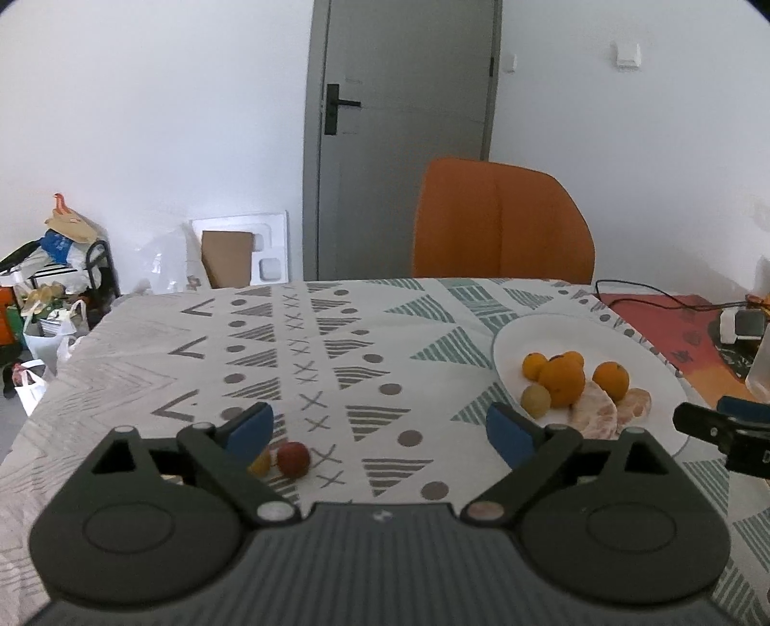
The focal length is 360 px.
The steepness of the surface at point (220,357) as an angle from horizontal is 0°.
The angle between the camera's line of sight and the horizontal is 30°.
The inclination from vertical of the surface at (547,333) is 55°.
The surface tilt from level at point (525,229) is 70°.
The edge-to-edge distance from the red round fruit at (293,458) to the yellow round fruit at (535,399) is 17cm.
